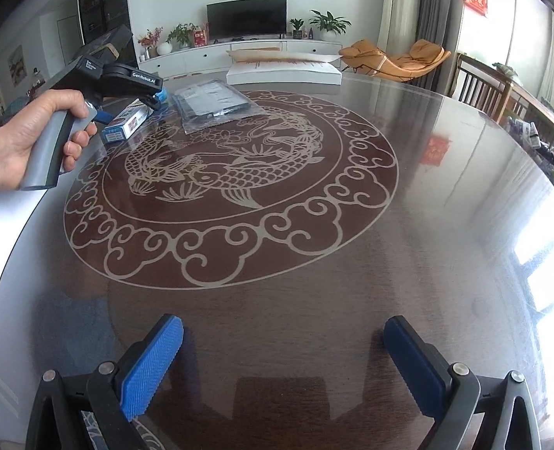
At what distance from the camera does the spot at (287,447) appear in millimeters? 72
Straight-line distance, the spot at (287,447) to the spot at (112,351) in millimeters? 107
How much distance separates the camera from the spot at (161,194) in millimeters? 181
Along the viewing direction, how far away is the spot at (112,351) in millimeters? 99
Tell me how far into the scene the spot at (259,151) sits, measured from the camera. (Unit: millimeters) 217
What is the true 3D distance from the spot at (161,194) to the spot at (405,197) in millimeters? 200
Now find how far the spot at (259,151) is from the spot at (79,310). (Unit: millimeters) 200
